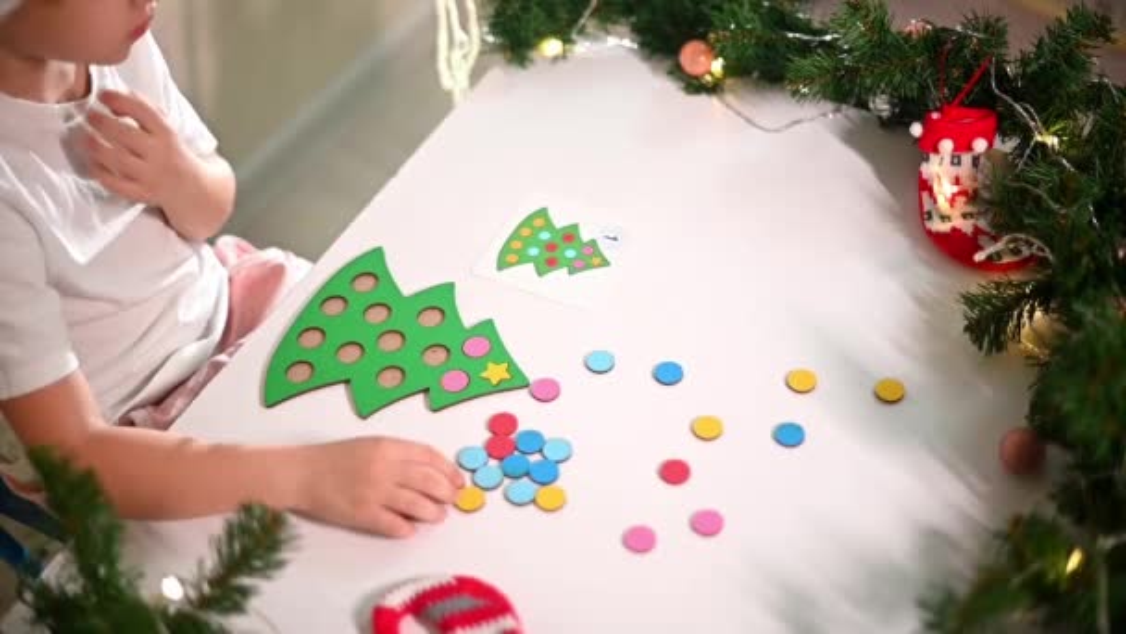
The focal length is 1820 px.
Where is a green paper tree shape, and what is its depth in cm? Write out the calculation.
Position in the image: (387, 345)
Opposite edges: (286, 336), (515, 362)
Span in the image = √((515 - 286)² + (362 - 336)²) = 230 px
Real span ≈ 17.7 cm
Depth = focal length × real span / span in the image = 1820 × 17.7 / 230 = 140.1 cm
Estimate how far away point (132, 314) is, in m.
1.503
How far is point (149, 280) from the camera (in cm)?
151.3
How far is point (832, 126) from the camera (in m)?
1.569
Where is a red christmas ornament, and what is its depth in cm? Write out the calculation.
Position in the image: (960, 184)
Opposite edges: (947, 104), (975, 267)
Span in the image = √((975 - 947)² + (267 - 104)²) = 165 px
Real span ≈ 12.8 cm
Depth = focal length × real span / span in the image = 1820 × 12.8 / 165 = 141.2 cm
